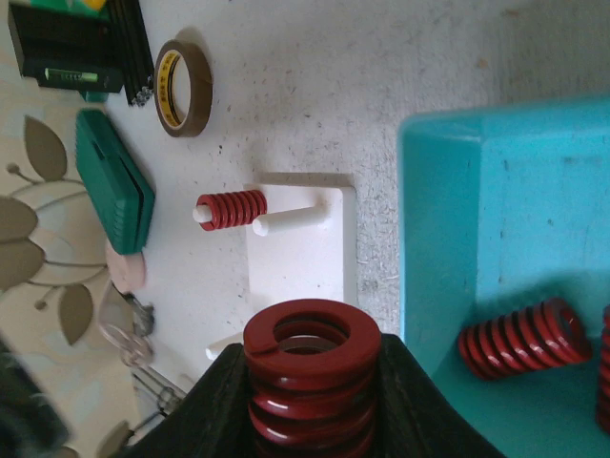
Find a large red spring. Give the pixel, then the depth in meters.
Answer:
(310,367), 0.075 meters

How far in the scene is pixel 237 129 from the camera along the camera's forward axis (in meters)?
0.357

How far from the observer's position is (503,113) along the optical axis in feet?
0.426

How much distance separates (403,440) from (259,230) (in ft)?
0.595

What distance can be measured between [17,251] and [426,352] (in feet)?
2.245

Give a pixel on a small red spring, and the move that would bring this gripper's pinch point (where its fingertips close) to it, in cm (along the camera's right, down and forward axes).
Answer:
(231, 209), offset (-5.8, -4.7, 20.0)

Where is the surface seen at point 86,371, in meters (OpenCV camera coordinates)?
(-0.408, 0.272, 0.691)

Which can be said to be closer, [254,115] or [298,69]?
[298,69]

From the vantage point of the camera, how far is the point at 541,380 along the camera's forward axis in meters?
0.189

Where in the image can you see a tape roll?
(183,86)

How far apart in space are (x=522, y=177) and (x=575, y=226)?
0.108 ft

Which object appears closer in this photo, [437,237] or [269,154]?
[437,237]

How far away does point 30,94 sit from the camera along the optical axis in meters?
0.609

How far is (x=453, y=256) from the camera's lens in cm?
19.2

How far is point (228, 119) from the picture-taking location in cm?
36.5

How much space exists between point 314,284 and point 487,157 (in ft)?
0.504

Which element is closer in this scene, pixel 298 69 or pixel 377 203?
pixel 377 203

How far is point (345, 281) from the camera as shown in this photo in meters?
0.272

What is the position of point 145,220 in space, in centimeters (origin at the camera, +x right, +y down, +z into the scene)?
(-22.9, -1.0, 53.9)

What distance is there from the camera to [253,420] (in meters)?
0.080
